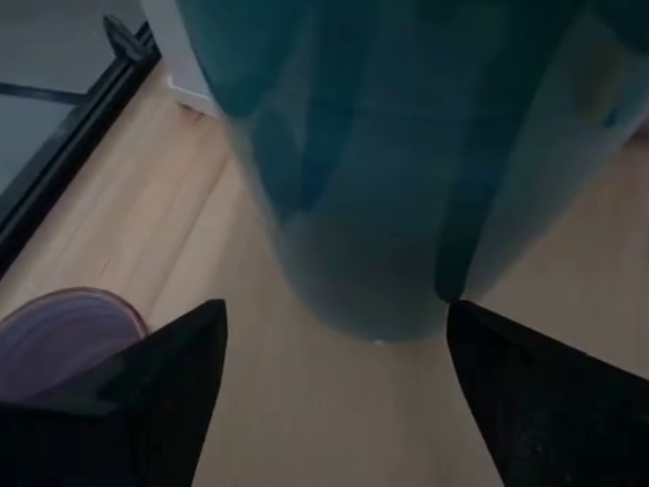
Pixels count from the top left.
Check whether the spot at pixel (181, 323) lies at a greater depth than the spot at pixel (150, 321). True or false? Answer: False
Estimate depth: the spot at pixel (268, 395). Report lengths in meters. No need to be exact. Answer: 0.27
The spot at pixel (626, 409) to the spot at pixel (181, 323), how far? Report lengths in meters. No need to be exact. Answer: 0.08
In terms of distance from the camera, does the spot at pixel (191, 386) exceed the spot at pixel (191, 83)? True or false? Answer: False
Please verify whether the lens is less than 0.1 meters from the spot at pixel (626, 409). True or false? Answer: True
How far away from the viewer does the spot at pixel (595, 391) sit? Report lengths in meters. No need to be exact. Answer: 0.06
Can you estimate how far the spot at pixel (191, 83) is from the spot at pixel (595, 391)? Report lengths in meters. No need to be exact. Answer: 0.41
